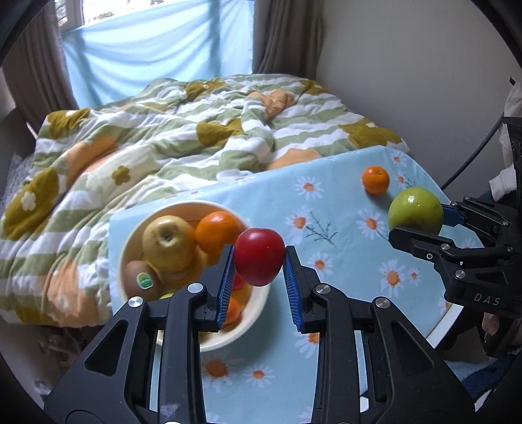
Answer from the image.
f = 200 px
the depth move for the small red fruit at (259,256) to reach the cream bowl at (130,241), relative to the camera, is farther
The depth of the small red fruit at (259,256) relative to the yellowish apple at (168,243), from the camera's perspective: closer.
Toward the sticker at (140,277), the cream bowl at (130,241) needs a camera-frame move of 3.5 centimeters to the right, 3.5 centimeters down and 3.5 centimeters back.
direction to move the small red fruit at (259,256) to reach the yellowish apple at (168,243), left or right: left
